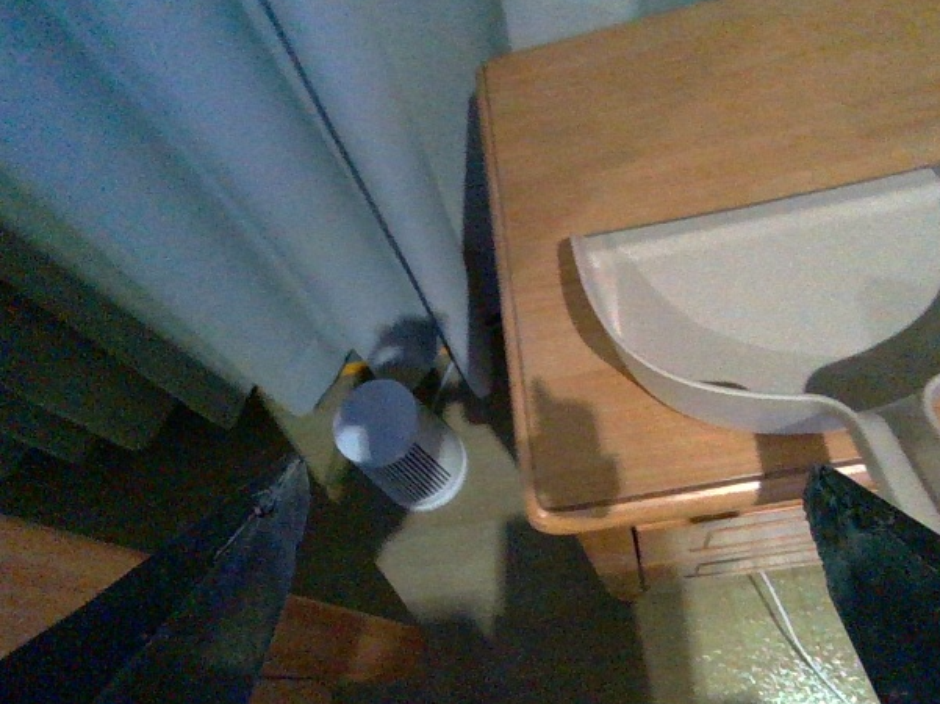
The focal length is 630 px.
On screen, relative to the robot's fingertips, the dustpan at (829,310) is higher.
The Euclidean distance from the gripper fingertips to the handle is 21.5 centimetres.
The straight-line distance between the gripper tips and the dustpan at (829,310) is 31.2 centimetres.
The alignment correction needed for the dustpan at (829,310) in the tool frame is 18.0 centimetres right and 8.7 centimetres down.
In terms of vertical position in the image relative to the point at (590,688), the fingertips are further up.
